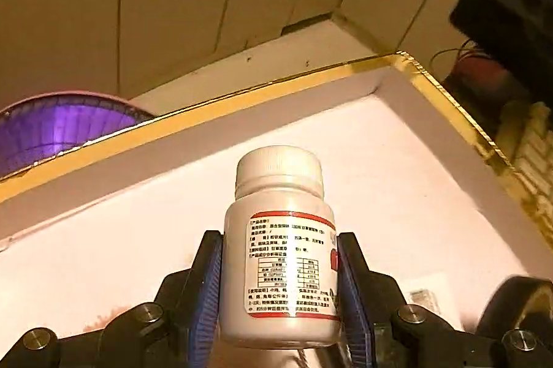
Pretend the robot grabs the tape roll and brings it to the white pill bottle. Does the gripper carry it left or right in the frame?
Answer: Left.
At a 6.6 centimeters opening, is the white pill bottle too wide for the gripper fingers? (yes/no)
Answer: No.
